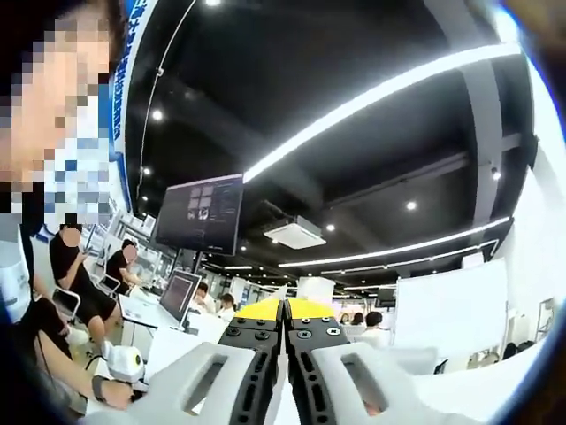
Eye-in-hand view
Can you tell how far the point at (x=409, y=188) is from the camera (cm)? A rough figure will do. 245 centimetres.
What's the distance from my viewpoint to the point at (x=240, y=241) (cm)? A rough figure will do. 494 centimetres.
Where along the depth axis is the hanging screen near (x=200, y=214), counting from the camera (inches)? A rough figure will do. 32 inches.
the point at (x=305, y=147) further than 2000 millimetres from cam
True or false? True.
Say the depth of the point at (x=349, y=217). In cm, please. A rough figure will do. 343 centimetres.
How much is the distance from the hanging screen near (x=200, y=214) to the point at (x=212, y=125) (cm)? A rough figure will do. 204 centimetres.
